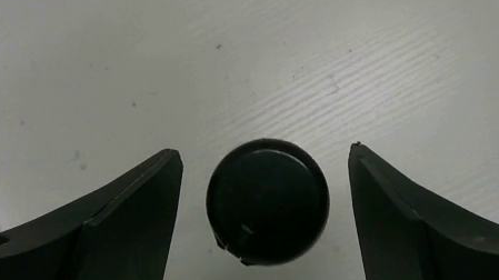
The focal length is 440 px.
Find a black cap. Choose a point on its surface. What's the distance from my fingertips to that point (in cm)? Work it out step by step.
Where the fingertips would meet: at (264, 157), depth ≈ 14.9 cm
Black cap: at (268, 191), depth ≈ 14.3 cm
Forward = object depth - fingertip depth = 14.3 - 14.9 = -0.6 cm
Right of the fingertips ≈ 0.2 cm
Down from the fingertips ≈ 1.0 cm
Distance = √(forward² + right² + down²) = √((-0.6)² + 0.2² + 1.0²) = 1.2 cm
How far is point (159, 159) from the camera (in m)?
0.132
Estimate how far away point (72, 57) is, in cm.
26.8
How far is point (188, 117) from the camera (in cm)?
25.7
